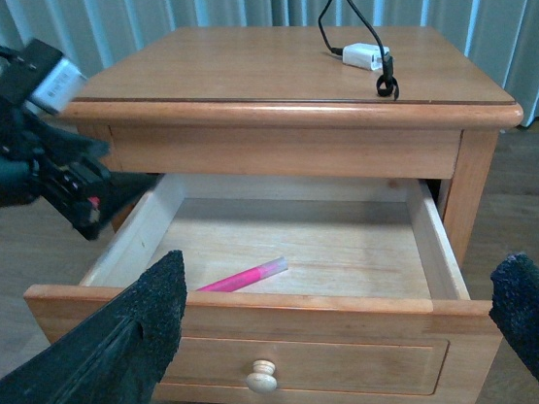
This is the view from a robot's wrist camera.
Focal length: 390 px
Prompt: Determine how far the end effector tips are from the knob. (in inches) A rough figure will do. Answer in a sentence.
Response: The distance separating the knob from the fingertips is 10 inches.

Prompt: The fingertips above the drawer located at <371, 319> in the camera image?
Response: Yes.

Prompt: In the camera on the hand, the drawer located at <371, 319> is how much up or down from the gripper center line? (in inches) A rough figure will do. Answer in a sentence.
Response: Aligning the fingers with the drawer located at <371, 319>, as seen in the wrist camera, takes a vertical move of 6 inches down.

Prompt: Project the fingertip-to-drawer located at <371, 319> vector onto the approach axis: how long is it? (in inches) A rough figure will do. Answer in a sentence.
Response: Counting only the direction the gripper points, the drawer located at <371, 319> is ahead of the jaw tips by 5 inches.

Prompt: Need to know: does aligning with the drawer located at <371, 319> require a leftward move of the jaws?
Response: No.

